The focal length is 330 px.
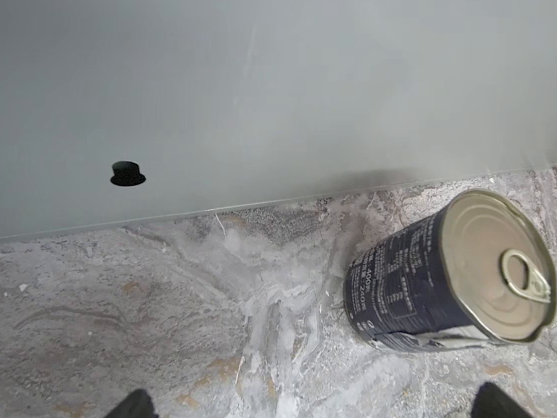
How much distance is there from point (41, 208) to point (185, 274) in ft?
0.27

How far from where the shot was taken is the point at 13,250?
7.88 inches

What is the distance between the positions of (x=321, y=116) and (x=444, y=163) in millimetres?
155

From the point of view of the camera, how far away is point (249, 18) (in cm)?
10.0

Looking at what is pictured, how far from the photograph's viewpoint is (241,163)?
0.591 feet

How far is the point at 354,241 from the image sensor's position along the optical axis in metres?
0.26

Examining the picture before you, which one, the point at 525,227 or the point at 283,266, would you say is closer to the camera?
the point at 525,227

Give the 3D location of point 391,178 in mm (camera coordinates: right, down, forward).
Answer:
(91, -23, 260)

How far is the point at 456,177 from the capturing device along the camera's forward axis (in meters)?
0.30

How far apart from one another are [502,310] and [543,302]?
2.8 centimetres

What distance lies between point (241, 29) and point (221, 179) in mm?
97

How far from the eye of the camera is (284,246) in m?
0.24

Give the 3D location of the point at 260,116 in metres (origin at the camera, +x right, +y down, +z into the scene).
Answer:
(-0.007, -0.037, 0.145)

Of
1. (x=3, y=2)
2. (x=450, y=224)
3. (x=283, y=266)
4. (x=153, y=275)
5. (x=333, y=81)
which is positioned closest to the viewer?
(x=3, y=2)

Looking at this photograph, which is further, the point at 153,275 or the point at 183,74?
the point at 153,275

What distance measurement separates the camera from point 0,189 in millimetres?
151

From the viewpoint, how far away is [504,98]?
0.601ft
